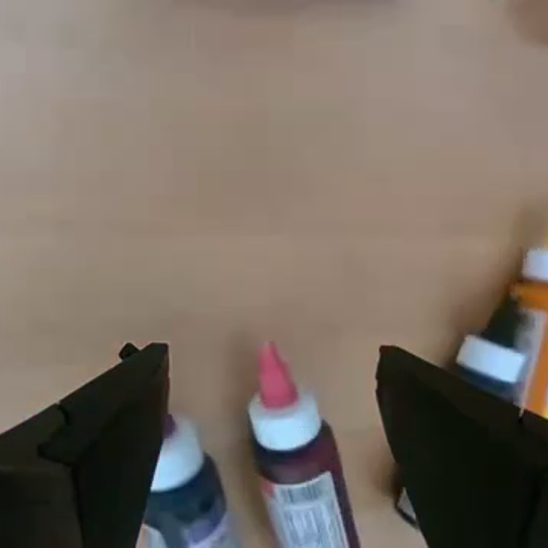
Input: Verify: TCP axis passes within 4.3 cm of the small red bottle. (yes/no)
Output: no
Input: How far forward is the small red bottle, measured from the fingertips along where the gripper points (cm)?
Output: 6.8 cm
